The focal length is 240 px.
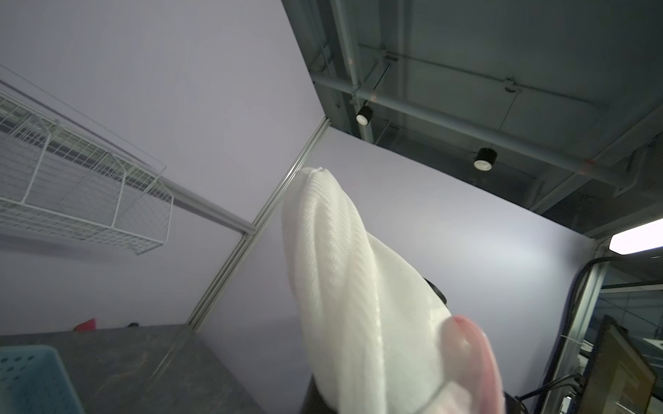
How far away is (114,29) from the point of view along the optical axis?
42.5 centimetres

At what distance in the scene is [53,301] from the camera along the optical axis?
0.546m

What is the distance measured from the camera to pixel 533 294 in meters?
0.683

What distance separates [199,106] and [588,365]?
3.322 ft

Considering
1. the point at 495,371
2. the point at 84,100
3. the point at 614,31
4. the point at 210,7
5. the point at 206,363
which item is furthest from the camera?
the point at 614,31

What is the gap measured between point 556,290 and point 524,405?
301 mm

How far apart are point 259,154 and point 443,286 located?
723mm

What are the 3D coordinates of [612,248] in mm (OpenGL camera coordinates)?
(751, -103, -618)

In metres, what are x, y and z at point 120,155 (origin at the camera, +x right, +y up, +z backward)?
(-0.431, 0.099, -0.507)

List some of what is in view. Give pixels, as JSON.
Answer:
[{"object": "bag", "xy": [345, 289]}]

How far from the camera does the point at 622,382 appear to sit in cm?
51.6

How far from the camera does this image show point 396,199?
0.884 metres

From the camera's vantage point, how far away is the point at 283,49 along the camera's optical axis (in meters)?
0.730

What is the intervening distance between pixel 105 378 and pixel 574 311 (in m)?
1.142

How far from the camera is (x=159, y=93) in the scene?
51.8 centimetres

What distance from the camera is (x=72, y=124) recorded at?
1.422ft

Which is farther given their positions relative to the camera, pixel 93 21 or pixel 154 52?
pixel 154 52

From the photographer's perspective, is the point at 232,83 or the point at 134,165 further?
the point at 232,83
